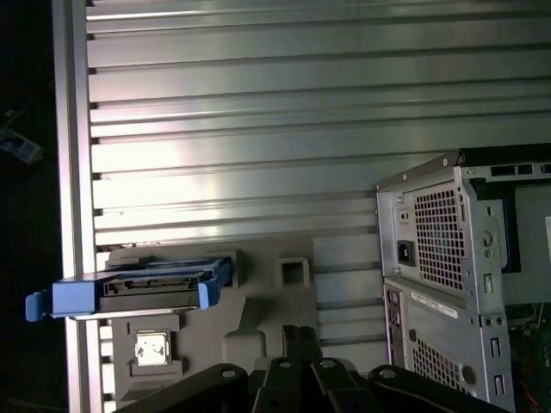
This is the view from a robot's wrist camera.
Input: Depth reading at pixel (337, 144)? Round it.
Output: 0.38 m
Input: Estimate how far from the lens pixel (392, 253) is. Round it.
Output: 0.36 m
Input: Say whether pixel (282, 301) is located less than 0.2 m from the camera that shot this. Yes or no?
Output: no
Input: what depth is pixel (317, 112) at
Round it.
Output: 0.38 m
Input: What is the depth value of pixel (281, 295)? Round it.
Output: 0.36 m
